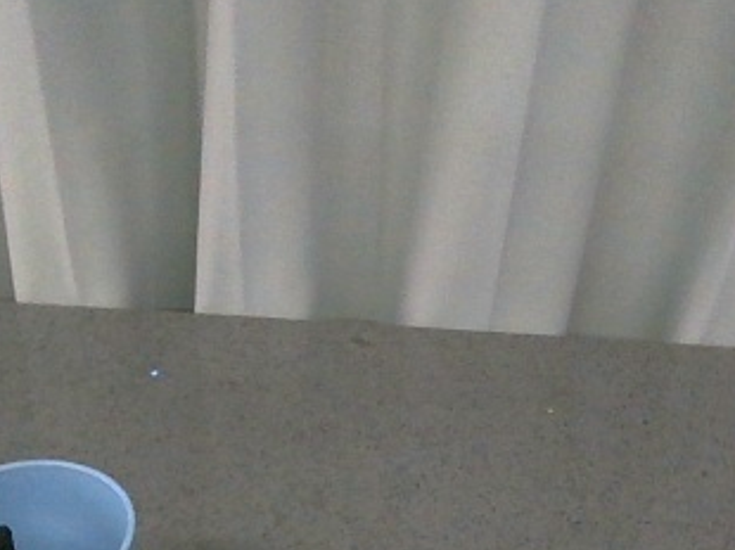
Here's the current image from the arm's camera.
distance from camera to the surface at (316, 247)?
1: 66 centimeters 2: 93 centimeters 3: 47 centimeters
1
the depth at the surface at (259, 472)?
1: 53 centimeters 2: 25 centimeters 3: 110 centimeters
1
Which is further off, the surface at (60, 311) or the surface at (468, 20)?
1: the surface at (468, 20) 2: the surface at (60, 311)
2
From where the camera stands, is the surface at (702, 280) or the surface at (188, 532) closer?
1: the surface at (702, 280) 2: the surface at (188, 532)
2
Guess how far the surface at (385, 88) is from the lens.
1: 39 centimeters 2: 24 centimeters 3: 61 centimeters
3
